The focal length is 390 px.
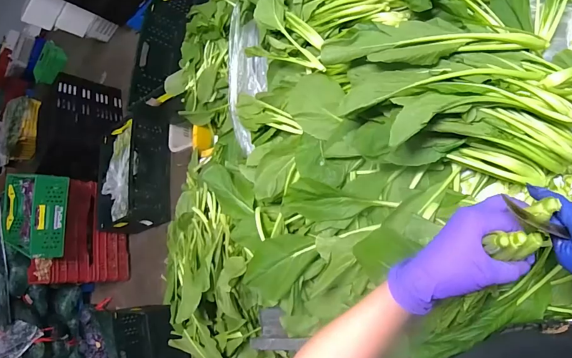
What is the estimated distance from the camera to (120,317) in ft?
6.282

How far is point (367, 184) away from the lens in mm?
575

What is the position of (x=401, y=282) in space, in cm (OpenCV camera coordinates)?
(9.8, 8.8, 30.8)

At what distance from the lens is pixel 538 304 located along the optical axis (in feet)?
1.299

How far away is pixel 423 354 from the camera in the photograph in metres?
0.408

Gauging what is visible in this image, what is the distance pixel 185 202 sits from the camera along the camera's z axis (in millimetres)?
1042

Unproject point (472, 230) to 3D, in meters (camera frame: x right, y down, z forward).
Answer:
(0.154, 0.040, 0.290)

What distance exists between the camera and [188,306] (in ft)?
2.728

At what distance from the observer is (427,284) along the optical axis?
297mm

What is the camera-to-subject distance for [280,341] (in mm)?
625

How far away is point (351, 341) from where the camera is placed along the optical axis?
331mm
